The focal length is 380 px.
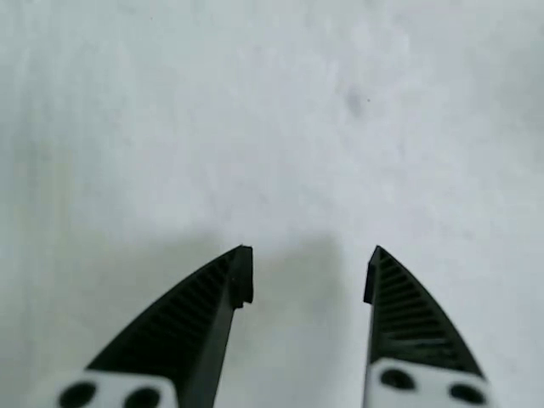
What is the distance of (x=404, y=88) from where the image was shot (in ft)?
0.496

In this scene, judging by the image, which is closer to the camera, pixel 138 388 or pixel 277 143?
pixel 138 388

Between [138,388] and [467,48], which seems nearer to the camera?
[138,388]

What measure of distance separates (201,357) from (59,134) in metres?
0.124

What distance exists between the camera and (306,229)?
0.487ft

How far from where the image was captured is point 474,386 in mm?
72

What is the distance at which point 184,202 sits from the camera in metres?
0.154

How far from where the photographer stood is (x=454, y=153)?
0.149 meters

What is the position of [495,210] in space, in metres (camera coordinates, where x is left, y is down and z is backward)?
(-0.083, 0.002, -0.143)

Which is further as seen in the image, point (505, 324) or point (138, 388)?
point (505, 324)

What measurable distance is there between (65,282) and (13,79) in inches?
3.46

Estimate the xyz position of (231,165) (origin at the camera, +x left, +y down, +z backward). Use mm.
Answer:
(17, -16, -154)

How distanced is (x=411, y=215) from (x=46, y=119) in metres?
0.154

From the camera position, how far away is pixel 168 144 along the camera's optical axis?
157mm

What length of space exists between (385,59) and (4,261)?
17.6 centimetres

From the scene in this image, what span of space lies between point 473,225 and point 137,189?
0.434ft

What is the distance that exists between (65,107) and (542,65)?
7.55 inches

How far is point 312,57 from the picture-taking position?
0.156m

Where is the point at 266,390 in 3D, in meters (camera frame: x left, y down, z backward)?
(0.002, 0.069, -0.143)

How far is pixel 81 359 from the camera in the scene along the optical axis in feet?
0.500

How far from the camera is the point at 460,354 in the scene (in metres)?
0.083
